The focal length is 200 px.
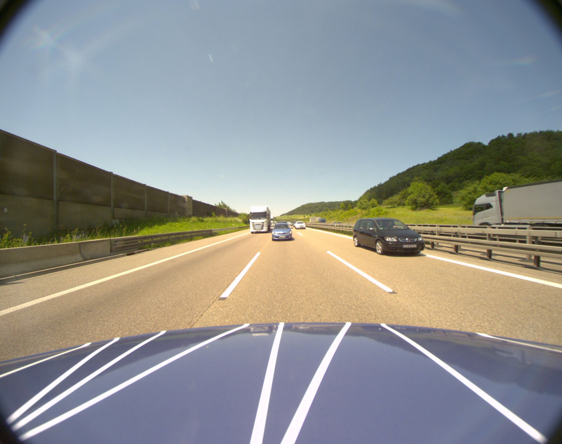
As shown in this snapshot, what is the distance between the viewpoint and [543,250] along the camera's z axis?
580cm

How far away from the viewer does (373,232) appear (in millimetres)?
9333

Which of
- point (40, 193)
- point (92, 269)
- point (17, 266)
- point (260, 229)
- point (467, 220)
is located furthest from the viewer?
point (467, 220)

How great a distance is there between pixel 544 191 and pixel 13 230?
31.5 m

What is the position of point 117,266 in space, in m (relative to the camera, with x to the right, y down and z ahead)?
(-6.82, 1.76, 8.16)

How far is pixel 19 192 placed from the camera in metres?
9.42

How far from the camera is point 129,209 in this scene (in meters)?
18.3

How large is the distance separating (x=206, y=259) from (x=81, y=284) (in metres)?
4.14

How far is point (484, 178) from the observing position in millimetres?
56614

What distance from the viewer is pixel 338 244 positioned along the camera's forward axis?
521 inches

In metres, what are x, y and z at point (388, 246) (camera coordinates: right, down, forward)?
(4.47, 0.95, 8.26)

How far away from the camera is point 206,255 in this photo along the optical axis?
1052 centimetres

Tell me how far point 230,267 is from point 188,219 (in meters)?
24.7

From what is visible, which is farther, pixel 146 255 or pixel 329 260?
pixel 146 255

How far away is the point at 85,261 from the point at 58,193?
653cm

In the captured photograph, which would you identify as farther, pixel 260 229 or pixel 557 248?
pixel 260 229

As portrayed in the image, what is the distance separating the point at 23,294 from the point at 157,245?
861cm

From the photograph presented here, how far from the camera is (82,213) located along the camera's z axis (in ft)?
42.8

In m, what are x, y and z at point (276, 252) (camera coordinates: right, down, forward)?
(-0.32, 1.54, 10.85)

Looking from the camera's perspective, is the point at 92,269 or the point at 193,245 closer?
the point at 92,269

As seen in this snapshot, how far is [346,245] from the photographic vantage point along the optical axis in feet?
41.6

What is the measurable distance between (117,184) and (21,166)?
739cm

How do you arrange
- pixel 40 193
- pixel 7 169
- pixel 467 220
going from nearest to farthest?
pixel 7 169, pixel 40 193, pixel 467 220
